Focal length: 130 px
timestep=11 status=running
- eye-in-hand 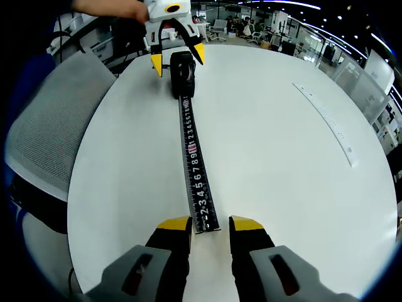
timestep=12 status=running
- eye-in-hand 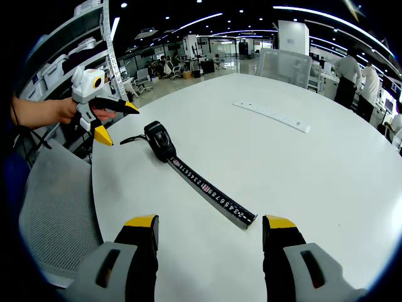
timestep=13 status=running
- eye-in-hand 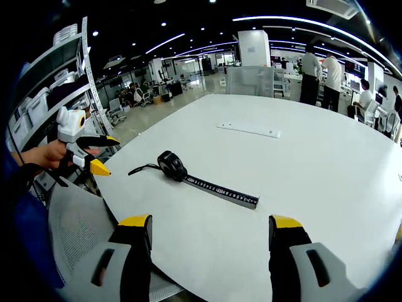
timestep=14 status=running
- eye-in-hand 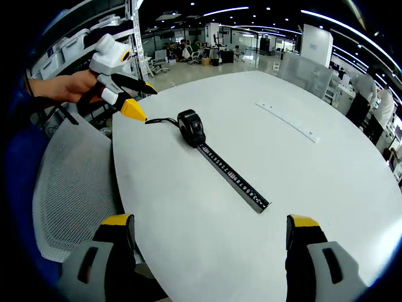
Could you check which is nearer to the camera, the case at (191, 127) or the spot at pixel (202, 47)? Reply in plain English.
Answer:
The nearer one is the case at (191, 127).
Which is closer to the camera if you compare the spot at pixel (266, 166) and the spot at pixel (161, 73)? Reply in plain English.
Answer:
The spot at pixel (266, 166) is closer.
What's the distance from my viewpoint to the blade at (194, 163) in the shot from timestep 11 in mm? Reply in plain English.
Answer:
That's 158 mm.
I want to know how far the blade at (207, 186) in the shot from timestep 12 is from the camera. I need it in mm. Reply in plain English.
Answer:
The camera is 235 mm from the blade at (207, 186) in the shot from timestep 12.
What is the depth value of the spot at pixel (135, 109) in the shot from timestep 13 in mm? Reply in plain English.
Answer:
Approximately 4498 mm.
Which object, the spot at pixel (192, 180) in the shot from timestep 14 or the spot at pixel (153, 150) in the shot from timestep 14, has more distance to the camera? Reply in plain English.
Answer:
The spot at pixel (153, 150) in the shot from timestep 14 is the more distant one.
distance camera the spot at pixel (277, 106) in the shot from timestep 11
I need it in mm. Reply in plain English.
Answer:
239 mm from the camera.
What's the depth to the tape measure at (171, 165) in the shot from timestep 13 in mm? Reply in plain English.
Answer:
374 mm from the camera.
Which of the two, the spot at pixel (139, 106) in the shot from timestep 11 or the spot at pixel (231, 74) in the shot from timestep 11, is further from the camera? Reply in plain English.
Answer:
I'd go with the spot at pixel (231, 74) in the shot from timestep 11.
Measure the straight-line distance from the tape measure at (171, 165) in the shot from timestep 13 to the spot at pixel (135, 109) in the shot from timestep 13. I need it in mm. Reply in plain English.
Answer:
It comes to 5224 mm.
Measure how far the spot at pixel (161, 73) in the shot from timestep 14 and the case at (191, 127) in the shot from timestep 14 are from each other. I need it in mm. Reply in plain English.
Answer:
About 4599 mm apart.
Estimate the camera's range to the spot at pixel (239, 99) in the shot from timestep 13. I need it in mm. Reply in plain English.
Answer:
Approximately 951 mm.
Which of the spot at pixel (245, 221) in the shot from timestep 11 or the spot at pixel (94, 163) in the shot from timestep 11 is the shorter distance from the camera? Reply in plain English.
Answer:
I'd say the spot at pixel (245, 221) in the shot from timestep 11.
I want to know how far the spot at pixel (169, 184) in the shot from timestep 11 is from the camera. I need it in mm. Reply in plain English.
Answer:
158 mm.
